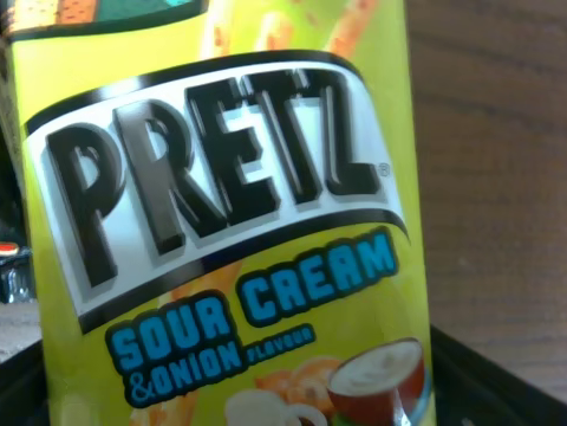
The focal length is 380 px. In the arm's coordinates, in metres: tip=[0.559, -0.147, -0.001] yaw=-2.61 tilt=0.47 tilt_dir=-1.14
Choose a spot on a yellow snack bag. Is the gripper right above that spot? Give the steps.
Yellow snack bag: at (216, 118)
Going straight down, the gripper lands at: (237, 352)
Offset right in the picture ~ -0.006 m
Offset up in the picture ~ 0.050 m
Picture right, in the arm's axes = (cos(yaw), sin(yaw)) = (cos(-2.61), sin(-2.61)) = (-0.862, -0.507)
Picture up, in the arm's axes = (-sin(yaw), cos(yaw)) = (0.507, -0.862)
Move = offset right * picture right + offset up * picture up = -0.006 * (-0.862, -0.507) + 0.050 * (0.507, -0.862) = (0.031, -0.040) m
Goal = tip + move = (0.559, -0.147) + (0.031, -0.040) = (0.590, -0.187) m
Distance to move = sqrt(0.031**2 + (-0.040)**2) = 0.051 m
Lined up (within 0.02 m)? 0.051 >= 0.02, so no
